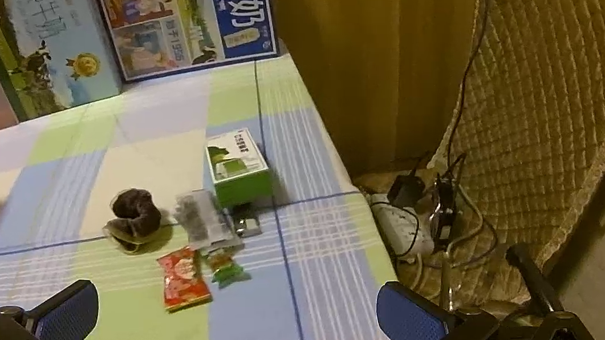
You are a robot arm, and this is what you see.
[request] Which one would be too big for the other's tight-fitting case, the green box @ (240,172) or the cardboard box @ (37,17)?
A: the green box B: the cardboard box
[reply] B
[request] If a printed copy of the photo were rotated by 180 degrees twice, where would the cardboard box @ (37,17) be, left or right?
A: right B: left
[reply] B
